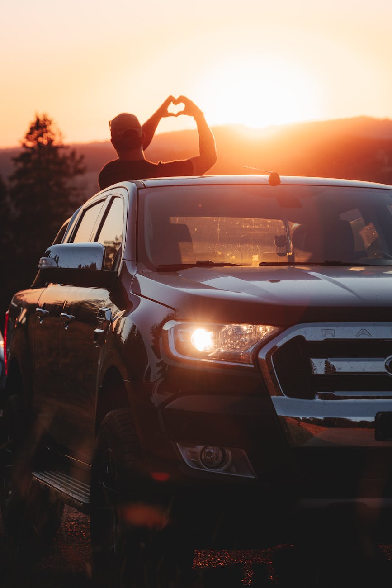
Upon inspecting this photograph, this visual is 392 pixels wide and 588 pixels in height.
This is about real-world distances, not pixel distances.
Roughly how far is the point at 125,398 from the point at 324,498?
3.53 feet

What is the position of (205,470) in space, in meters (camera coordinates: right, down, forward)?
(0.04, 0.66, 3.79)

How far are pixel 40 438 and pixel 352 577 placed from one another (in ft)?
7.18

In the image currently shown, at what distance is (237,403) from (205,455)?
0.78ft

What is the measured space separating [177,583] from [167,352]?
0.91 m

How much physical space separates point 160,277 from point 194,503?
123 cm

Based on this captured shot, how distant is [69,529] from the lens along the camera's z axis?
6.55m

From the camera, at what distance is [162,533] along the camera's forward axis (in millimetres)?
3836

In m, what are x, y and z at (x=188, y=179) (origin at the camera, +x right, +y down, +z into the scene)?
(-0.04, -0.67, 5.87)

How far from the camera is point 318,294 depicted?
4.07 meters

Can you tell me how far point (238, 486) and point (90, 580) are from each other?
1520 mm

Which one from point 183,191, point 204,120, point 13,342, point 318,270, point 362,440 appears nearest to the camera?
point 362,440

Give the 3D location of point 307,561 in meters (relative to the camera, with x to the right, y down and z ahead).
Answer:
(0.60, 1.43, 5.38)

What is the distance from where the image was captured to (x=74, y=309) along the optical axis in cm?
554

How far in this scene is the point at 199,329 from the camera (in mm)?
3990

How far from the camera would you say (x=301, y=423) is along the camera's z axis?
146 inches

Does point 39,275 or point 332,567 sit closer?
point 332,567

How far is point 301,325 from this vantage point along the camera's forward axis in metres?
3.87

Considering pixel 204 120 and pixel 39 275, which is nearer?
pixel 39 275

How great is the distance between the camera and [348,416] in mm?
3711

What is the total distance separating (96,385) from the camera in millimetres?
4797

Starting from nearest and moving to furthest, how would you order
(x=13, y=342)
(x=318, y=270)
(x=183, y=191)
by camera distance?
(x=318, y=270) → (x=183, y=191) → (x=13, y=342)
